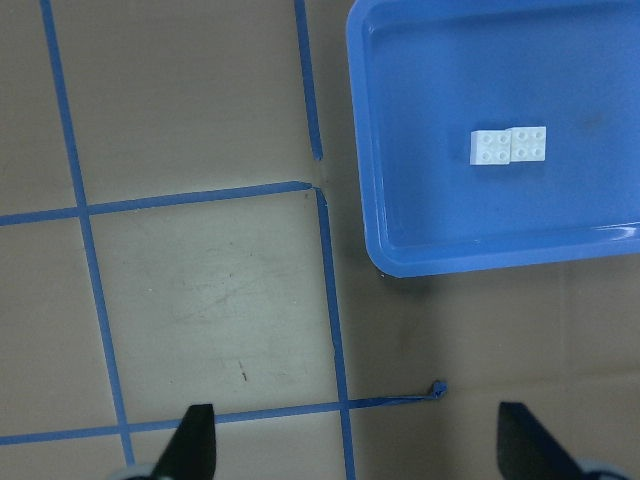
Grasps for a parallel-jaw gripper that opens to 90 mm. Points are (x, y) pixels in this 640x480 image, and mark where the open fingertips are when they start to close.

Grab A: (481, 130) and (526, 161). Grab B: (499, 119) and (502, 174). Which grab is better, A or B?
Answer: B

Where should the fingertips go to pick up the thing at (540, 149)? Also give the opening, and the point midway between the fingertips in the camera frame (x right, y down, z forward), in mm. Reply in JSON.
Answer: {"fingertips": [[503, 174], [504, 117]], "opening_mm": 55, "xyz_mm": [177, -92, 455]}

